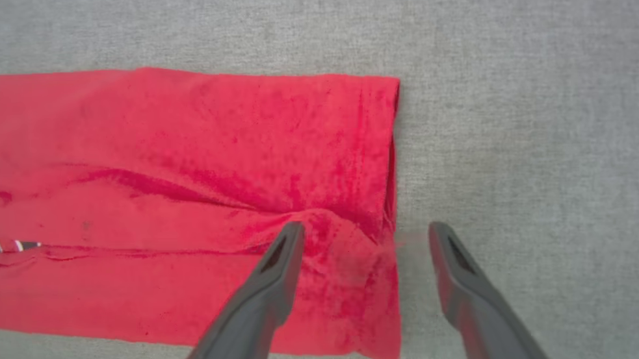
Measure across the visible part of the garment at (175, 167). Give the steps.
Physical size ≈ 13.6 cm
Edges: (169, 343), (179, 71)
Apparent size = sqrt((179 - 169)^2 + (343 - 71)^2) = 272 px
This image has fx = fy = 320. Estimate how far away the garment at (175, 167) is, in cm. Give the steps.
Depth = focal length * physical size / apparent size = 320 * 13.6 / 272 = 16.0 cm
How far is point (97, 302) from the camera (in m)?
0.166
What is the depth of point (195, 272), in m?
0.155
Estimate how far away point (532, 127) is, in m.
0.144
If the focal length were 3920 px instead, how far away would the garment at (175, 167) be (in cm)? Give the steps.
Depth = focal length * physical size / apparent size = 3920 * 13.6 / 272 = 196.0 cm
